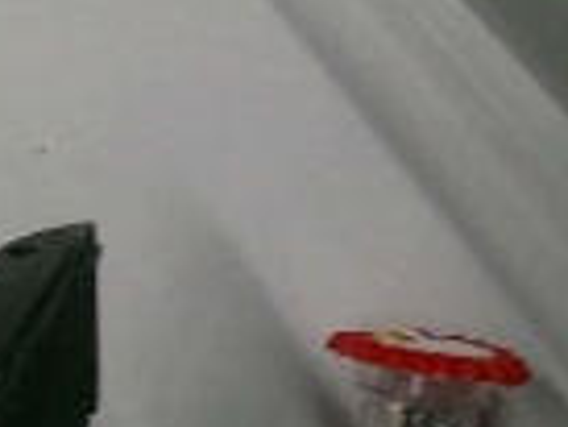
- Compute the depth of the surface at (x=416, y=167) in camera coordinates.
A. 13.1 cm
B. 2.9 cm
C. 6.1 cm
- A.
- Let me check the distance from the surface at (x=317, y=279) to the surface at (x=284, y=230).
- 0.9 cm
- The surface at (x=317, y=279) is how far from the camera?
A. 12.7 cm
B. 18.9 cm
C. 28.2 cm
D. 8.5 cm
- A.
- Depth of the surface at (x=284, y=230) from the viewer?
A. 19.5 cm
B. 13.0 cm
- B.
